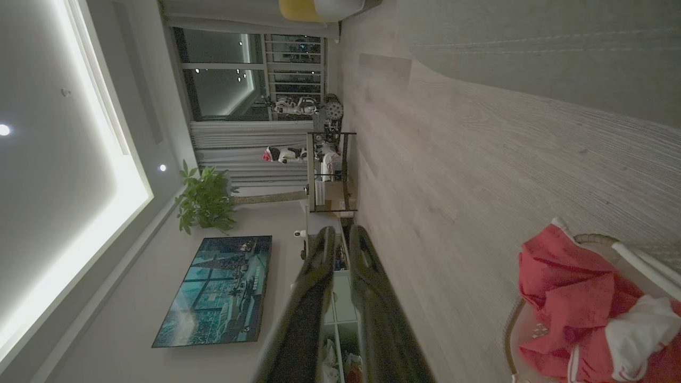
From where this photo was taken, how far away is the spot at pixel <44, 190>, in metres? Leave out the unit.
2.296
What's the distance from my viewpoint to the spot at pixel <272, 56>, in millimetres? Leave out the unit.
3632
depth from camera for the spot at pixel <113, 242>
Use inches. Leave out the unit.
109.0
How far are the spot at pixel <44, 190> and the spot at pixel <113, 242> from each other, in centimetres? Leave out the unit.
77.0
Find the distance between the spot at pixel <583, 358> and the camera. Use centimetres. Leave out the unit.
33.1
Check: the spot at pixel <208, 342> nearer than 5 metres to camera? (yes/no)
Yes
